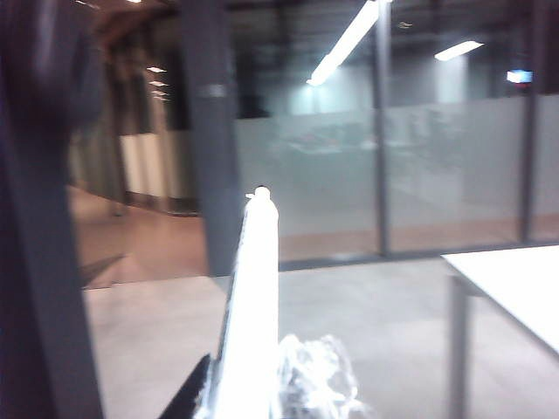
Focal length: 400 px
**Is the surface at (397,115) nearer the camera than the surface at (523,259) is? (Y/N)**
N

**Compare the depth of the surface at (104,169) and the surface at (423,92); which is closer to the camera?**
The surface at (423,92), by the look of it.

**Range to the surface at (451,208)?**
I'd say 3.01 meters.

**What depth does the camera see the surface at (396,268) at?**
Roughly 3.02 meters.

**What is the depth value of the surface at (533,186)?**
That's 2.85 meters.

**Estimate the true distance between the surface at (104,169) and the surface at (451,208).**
roughly 3.50 meters

